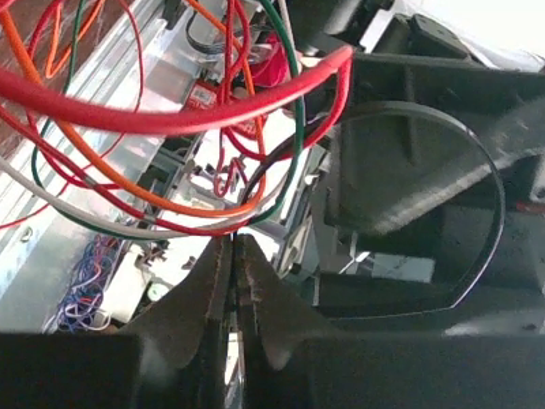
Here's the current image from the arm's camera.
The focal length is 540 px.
closer one (pixel x=123, y=405, pixel x=158, y=25): Pixel x=123, y=405
depth at pixel x=21, y=2: 174 mm
estimated 3D distance, pixel x=70, y=21 to pixel x=158, y=25: 173 mm
measured distance pixel x=123, y=405 to pixel x=56, y=250: 437 mm
more remote of pixel x=485, y=293 and pixel x=262, y=67: Pixel x=262, y=67
camera-to-pixel x=70, y=21 distance: 227 mm
Distance (pixel x=21, y=2, pixel x=262, y=67): 766 mm
pixel x=56, y=250 camera range: 433 mm
